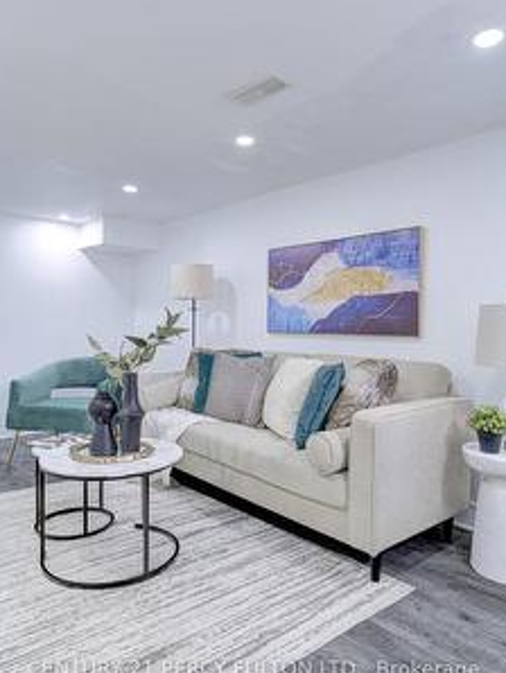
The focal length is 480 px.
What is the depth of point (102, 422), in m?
2.293
